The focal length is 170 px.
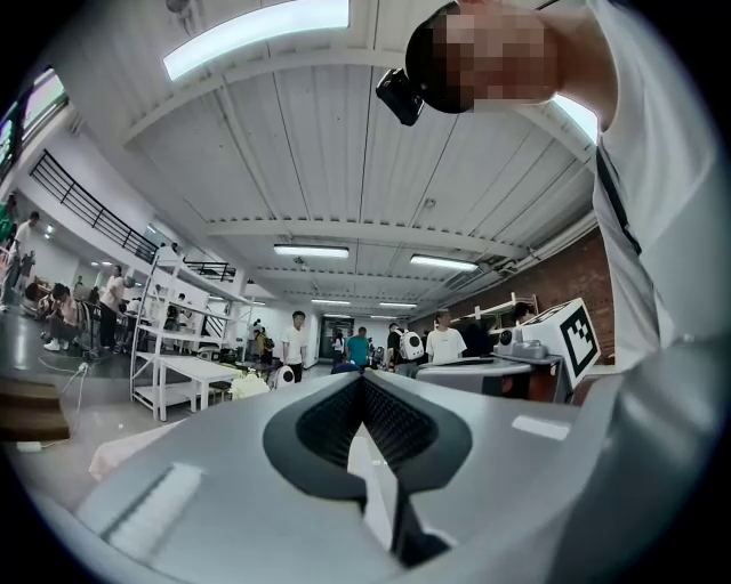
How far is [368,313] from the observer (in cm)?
520.9

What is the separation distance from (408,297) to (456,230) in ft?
9.694

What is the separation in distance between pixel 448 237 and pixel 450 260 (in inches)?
14.74

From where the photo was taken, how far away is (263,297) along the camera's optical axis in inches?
196.93

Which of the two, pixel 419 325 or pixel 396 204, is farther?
pixel 419 325

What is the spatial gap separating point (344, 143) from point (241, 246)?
3.046 meters

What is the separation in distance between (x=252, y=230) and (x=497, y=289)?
515.5cm

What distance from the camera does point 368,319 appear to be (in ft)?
17.419

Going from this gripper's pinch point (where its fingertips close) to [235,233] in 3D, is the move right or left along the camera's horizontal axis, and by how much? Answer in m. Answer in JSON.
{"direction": "left", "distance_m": 2.049}

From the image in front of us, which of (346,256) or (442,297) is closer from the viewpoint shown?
(346,256)

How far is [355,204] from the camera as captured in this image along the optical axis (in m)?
2.113

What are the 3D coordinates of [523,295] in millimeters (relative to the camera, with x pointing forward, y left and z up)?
(2765, -3260, -96)

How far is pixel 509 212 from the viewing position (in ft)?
6.296

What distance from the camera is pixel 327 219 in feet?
7.910

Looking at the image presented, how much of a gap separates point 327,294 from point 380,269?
6.346 feet

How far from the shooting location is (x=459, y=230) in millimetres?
2467

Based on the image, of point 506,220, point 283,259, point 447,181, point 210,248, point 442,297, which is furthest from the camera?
point 442,297

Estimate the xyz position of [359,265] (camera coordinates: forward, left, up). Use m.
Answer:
(3.867, 0.095, 0.593)

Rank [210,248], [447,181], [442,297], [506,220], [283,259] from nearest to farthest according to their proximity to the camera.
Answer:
[447,181]
[506,220]
[210,248]
[283,259]
[442,297]

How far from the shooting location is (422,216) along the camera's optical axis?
2248mm

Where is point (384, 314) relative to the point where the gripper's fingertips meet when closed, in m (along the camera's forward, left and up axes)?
(5.129, -0.636, -0.656)

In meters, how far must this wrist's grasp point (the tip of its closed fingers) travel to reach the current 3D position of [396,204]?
2.340

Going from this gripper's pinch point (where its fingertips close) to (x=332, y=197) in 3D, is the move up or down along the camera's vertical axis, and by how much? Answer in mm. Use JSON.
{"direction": "up", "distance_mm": 1239}

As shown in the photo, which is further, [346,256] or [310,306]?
[310,306]

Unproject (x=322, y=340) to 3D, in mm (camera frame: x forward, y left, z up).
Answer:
(5208, 1274, -1547)

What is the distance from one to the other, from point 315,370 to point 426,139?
18.280 feet

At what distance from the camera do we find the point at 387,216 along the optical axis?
2301 millimetres
